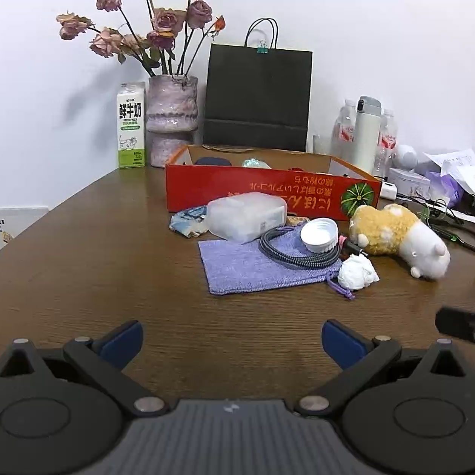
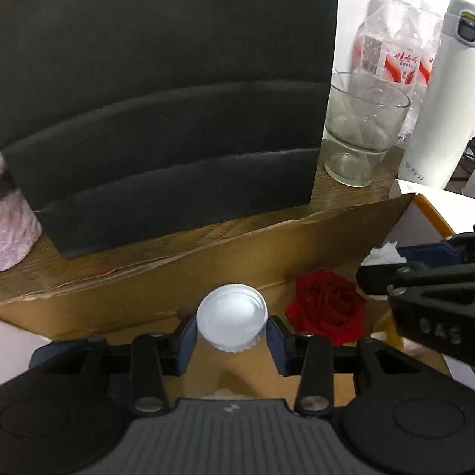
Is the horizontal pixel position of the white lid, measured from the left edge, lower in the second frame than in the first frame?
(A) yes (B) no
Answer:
(A)
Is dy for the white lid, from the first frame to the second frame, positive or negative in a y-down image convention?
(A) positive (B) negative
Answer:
(A)
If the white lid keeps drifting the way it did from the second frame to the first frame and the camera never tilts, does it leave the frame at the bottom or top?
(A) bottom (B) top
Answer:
(B)
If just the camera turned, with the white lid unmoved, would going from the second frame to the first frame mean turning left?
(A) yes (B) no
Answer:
(A)
